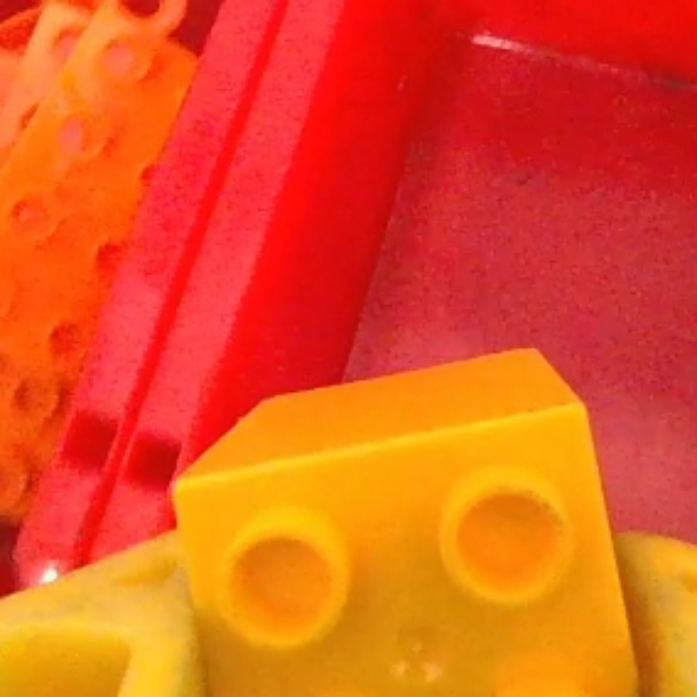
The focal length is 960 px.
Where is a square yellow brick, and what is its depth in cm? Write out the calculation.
Position in the image: (401, 568)
Opposite edges: (204, 649), (617, 574)
Apparent size = sqrt((617 - 204)^2 + (649 - 574)^2) = 420 px
Physical size ≈ 3.1 cm
Depth = focal length * physical size / apparent size = 960 * 3.1 / 420 = 7.1 cm
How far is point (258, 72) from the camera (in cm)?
15.0
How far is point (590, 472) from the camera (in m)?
0.07
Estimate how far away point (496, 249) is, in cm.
21.6
